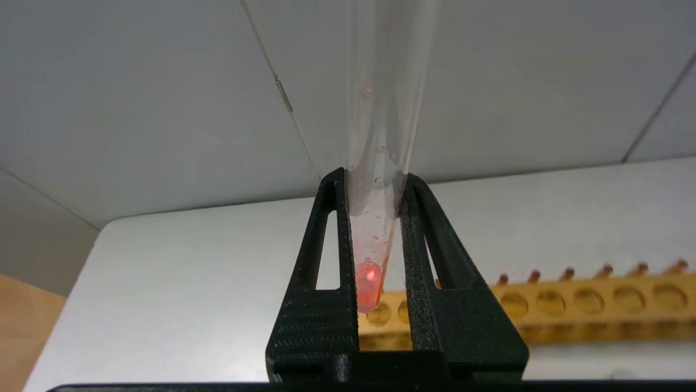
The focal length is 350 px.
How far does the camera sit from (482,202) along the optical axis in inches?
18.61

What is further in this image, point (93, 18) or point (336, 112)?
point (336, 112)

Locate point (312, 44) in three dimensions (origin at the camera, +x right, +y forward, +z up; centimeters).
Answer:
(-3.3, 35.5, 15.1)

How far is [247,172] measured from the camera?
51.0 centimetres

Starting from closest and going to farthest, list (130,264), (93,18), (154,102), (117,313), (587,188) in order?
(93,18) → (154,102) → (587,188) → (117,313) → (130,264)

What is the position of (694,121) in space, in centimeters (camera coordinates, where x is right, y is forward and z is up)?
(41.4, 41.2, 8.5)

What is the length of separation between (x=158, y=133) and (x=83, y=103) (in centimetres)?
8.2

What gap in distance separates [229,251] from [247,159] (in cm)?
13.9

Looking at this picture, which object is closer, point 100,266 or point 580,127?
point 580,127

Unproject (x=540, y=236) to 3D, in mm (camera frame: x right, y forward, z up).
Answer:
(241, 429, -53)

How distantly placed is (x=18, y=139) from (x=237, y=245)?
0.303 metres

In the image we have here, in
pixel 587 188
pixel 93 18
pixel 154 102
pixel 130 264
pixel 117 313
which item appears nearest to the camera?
pixel 93 18

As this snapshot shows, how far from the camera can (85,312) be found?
507mm

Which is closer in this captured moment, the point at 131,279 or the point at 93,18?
the point at 93,18

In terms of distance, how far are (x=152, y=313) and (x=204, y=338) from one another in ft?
0.319

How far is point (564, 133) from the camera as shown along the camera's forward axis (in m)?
0.434

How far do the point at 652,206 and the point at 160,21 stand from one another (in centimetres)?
58.4

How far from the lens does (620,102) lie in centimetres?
39.4

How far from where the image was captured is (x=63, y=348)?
1.572ft

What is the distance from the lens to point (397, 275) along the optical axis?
429 mm

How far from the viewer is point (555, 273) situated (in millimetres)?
400

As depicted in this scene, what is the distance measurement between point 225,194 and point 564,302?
46.2 centimetres

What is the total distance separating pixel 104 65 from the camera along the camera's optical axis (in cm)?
36.1
